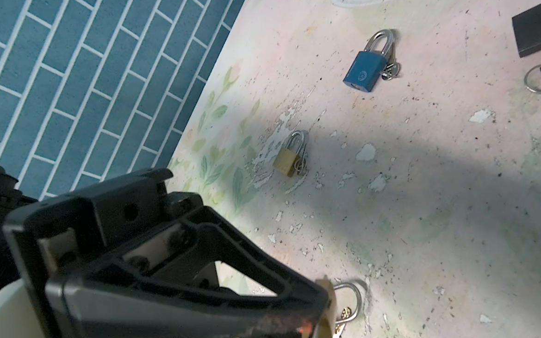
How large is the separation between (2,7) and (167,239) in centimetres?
64.4

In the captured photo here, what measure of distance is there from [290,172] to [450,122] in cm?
18.0

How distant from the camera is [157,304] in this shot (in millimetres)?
100

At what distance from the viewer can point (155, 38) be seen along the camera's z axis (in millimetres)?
690

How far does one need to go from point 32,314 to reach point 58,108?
0.634m

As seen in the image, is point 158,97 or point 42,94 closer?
point 42,94

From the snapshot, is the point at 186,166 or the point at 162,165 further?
the point at 162,165

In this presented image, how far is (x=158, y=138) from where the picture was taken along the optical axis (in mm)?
748

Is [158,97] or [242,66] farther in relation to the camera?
[158,97]

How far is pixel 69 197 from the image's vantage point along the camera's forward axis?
0.124 meters

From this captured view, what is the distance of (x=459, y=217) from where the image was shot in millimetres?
212

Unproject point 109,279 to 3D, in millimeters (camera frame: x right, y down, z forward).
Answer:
(-54, 36, 112)

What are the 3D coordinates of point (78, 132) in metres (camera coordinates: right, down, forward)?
(-0.376, -0.065, 0.672)

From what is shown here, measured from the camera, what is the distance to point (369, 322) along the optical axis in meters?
0.237

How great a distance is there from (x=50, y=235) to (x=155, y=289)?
42mm

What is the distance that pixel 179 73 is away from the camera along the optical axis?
0.730m

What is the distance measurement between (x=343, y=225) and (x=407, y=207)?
0.211 feet

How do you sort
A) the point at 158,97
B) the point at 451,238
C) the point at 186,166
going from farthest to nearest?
the point at 158,97 > the point at 186,166 > the point at 451,238

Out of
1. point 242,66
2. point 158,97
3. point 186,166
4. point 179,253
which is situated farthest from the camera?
point 158,97

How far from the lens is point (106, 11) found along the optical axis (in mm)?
638

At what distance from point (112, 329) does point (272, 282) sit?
0.176 feet

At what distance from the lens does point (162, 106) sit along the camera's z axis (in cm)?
73.4

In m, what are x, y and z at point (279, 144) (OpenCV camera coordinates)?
(0.015, -0.028, 0.414)
